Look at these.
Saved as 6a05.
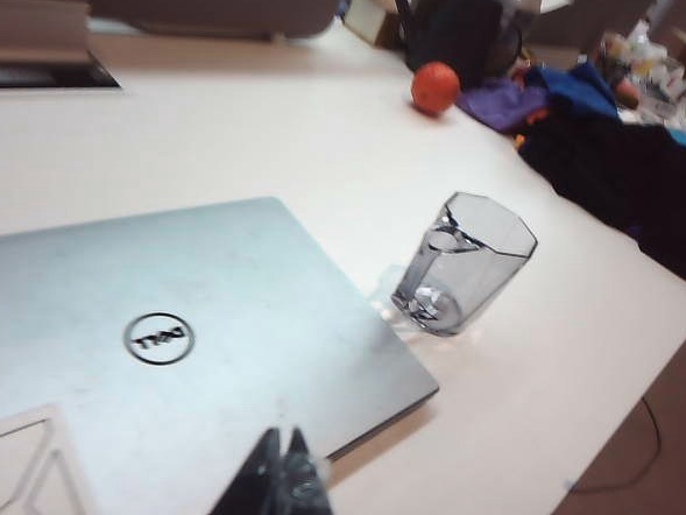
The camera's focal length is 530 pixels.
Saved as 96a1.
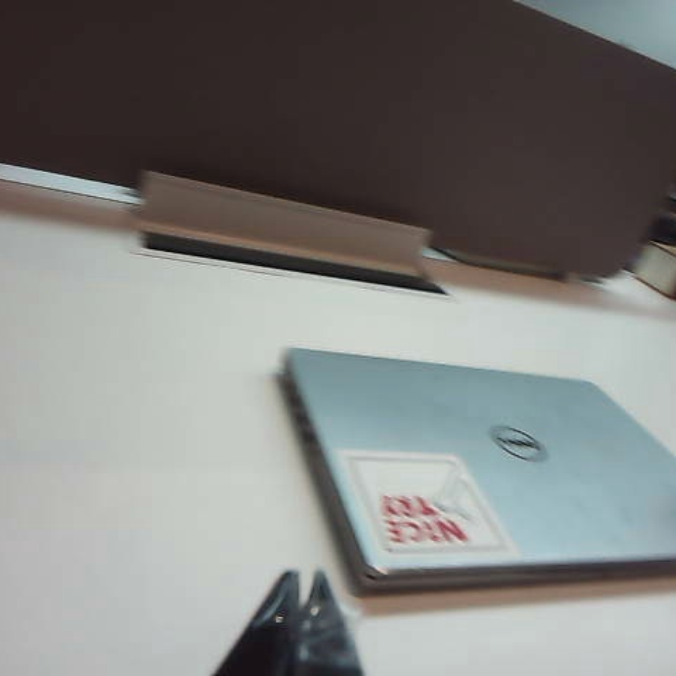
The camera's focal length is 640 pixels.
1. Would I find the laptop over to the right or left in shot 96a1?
Right
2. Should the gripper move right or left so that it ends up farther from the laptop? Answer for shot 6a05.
Right
